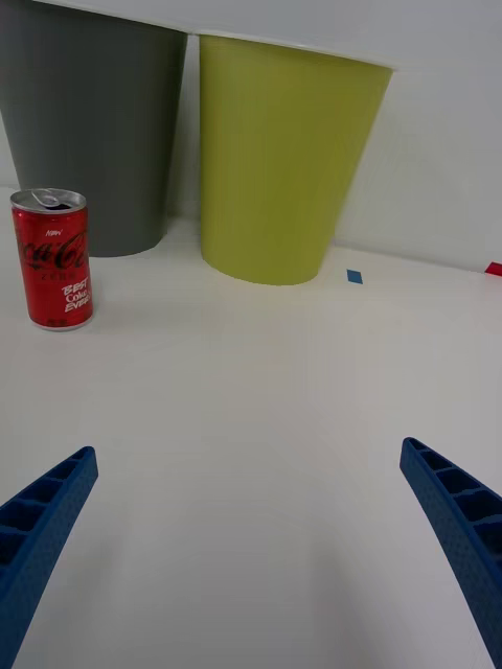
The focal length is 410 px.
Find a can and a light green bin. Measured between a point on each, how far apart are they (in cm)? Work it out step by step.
Can: pixel (51, 235), depth ≈ 29.7 cm
Light green bin: pixel (279, 150), depth ≈ 38.8 cm
Difference in the image plane ≈ 20.1 cm
Depth difference = 38.8 − 29.7 = 9.1 cm
Total distance = √(difference in the image plane² + depth difference²) = √(20.1² + 9.1²) = 22.1 cm
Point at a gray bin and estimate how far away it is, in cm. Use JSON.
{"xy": [101, 110], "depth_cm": 38.1}
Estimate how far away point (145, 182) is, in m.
0.45
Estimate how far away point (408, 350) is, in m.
0.41
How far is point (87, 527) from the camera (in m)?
0.21
